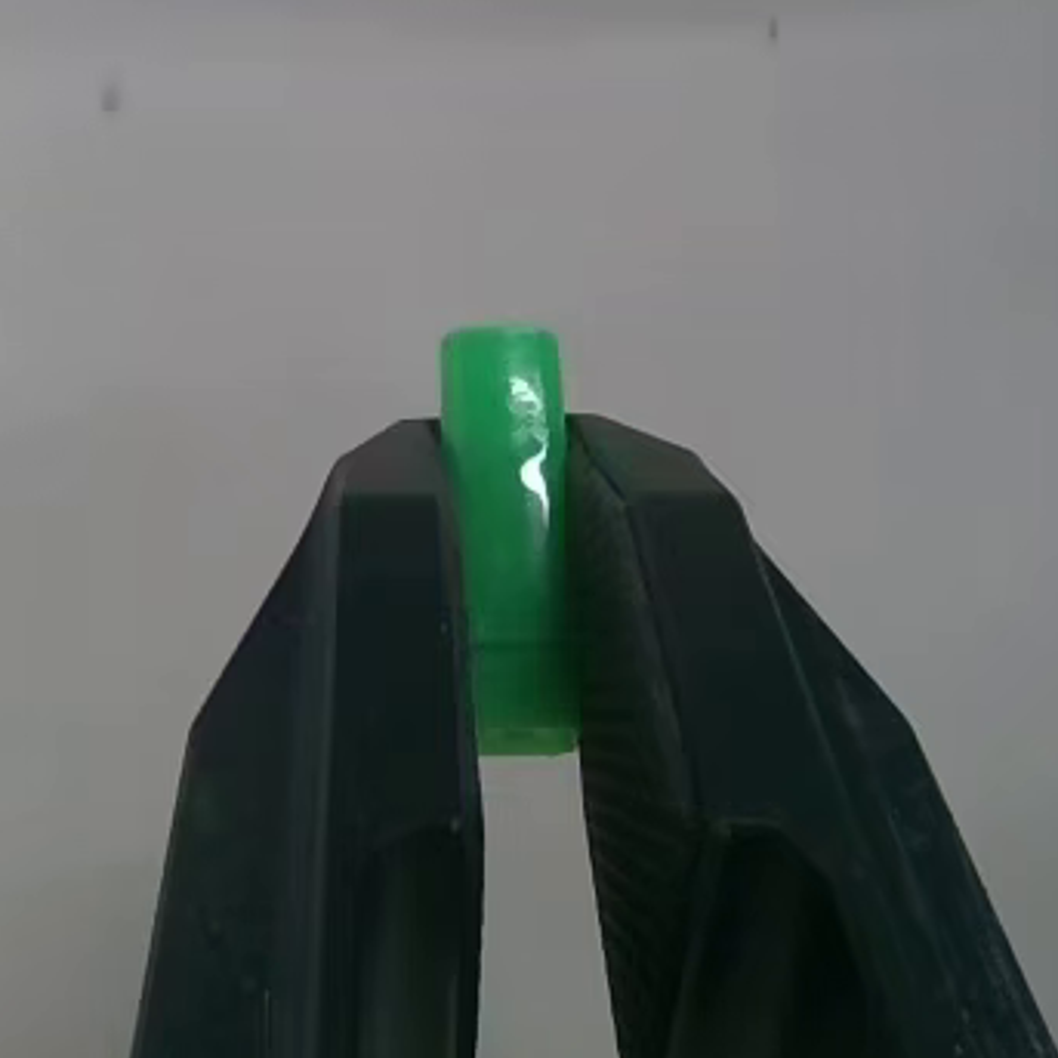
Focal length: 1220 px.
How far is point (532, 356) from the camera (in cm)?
9.5
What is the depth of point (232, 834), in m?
0.06
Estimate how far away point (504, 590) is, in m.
0.09
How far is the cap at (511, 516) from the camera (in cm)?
9.0
